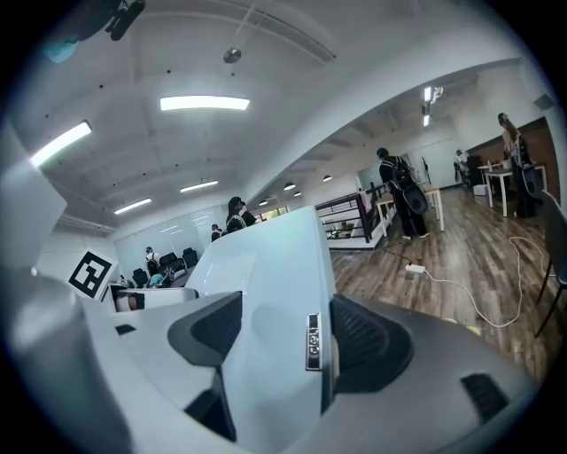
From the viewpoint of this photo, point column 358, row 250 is 7 ft away.
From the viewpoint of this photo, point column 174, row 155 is 9 ft away.
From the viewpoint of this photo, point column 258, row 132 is 11 ft away.
